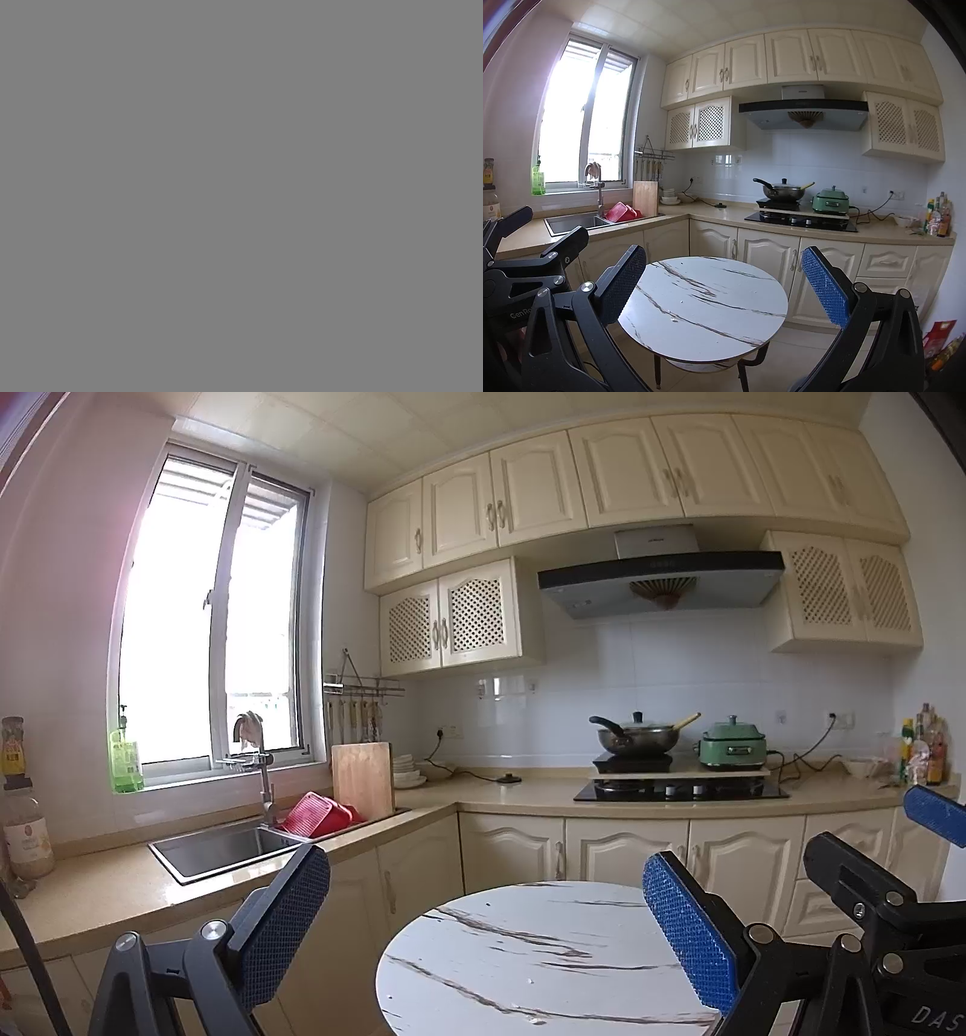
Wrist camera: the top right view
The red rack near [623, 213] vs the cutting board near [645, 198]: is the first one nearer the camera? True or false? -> True.
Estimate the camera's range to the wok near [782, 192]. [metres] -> 1.182 m, roughly.
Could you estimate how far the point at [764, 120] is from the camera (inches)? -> That's 53.3 in.
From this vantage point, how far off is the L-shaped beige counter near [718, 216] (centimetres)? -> The camera is 133.7 cm from the L-shaped beige counter near [718, 216].
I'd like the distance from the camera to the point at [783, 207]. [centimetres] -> The camera is 116.2 cm from the point at [783, 207].
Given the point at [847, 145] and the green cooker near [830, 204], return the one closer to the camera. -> It's the green cooker near [830, 204].
